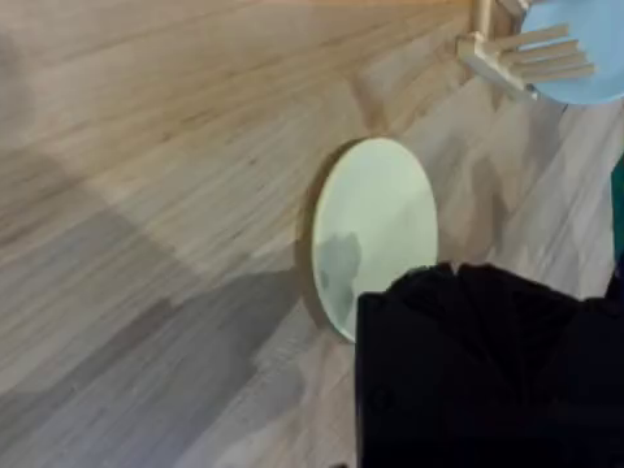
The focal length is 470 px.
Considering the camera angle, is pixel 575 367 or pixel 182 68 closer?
pixel 575 367

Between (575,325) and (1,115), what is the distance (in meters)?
0.183

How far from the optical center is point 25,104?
0.145 m

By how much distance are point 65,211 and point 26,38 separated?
5.1 cm

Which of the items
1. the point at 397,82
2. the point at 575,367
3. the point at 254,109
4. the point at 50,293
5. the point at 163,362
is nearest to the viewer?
the point at 575,367

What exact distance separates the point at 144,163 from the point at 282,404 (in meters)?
0.124

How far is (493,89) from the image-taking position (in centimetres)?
37.9

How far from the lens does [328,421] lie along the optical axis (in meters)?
0.245

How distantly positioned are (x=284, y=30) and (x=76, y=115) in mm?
102

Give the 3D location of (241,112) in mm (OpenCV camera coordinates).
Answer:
(-29, -50, 200)

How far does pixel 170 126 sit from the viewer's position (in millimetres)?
178

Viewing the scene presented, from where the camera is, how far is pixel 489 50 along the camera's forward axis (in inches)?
12.98

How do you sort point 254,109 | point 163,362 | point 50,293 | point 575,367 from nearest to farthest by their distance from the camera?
point 575,367
point 50,293
point 163,362
point 254,109

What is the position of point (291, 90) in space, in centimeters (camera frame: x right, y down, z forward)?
(-0.9, -6.6, 22.0)

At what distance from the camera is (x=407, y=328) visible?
0.486 ft

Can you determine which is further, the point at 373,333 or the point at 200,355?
the point at 200,355

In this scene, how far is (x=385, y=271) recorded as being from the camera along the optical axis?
27.5cm

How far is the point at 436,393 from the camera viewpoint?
124mm

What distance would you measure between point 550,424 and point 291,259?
0.458 feet

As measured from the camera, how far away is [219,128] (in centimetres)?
19.3

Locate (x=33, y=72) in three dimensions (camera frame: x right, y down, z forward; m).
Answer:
(-0.082, -0.048, 0.146)

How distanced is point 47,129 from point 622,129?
2.816 ft

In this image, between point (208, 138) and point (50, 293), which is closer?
point (50, 293)
